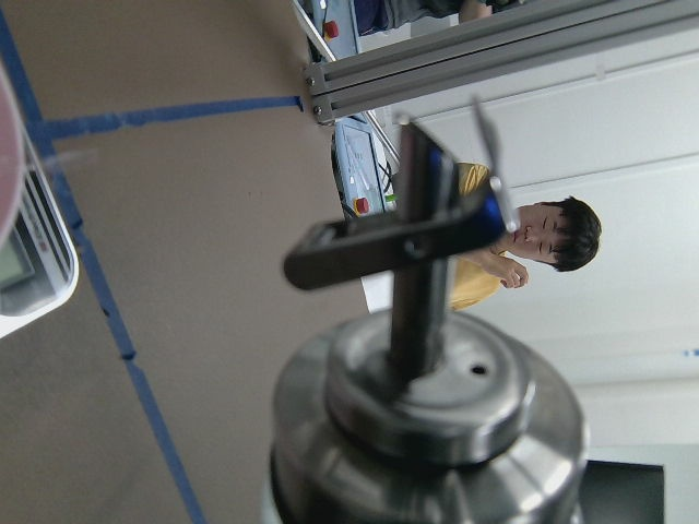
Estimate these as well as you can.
[request] Find the depth of the spot at x=335, y=262. In centimeters, please. Tell me briefly.
[reply] Approximately 13.1 centimetres.
[request] distance camera the spot at x=466, y=76
In centimeters, please. Tell me briefly.
[reply] Around 53.9 centimetres.
[request] How far is the spot at x=507, y=228 from where the picture was taken? In centimeters, please. Tell me briefly.
[reply] 12.5 centimetres.
